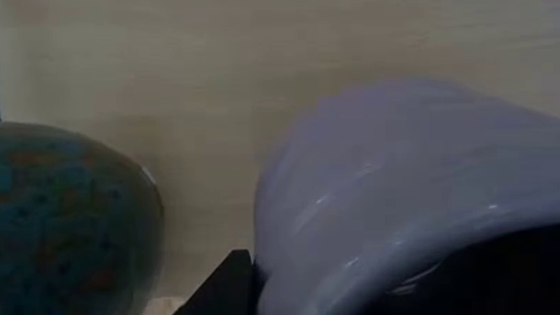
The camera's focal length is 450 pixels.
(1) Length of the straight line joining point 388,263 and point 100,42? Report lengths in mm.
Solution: Roughly 147 millimeters.
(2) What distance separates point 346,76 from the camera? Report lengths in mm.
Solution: Roughly 159 millimeters.
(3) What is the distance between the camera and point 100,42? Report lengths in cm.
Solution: Roughly 17.2 centimeters.
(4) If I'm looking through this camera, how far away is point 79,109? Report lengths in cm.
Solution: Roughly 17.7 centimeters.
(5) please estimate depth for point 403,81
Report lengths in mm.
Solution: Roughly 154 millimeters.
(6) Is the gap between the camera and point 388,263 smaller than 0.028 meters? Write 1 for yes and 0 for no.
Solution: 0
